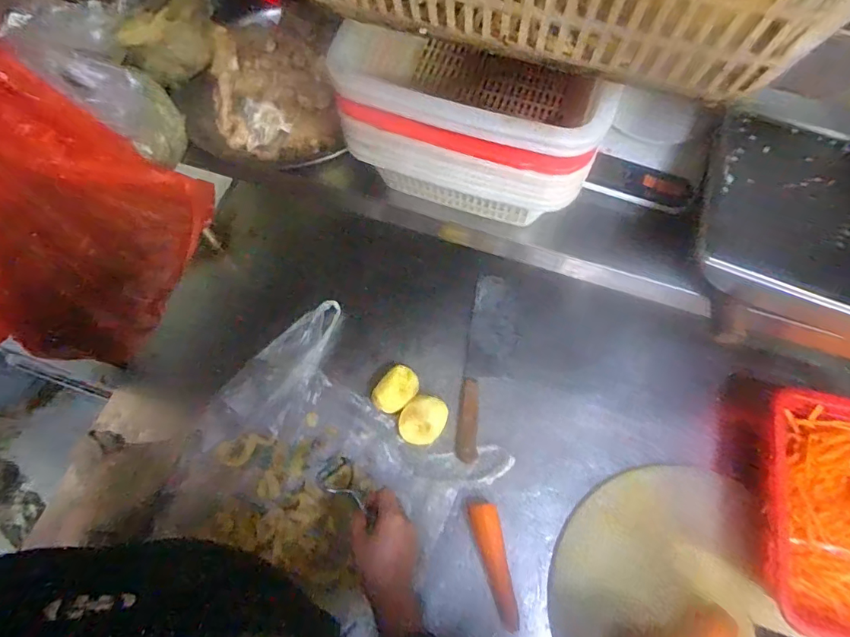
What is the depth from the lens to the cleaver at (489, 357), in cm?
75.5
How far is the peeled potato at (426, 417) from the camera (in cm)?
71.7
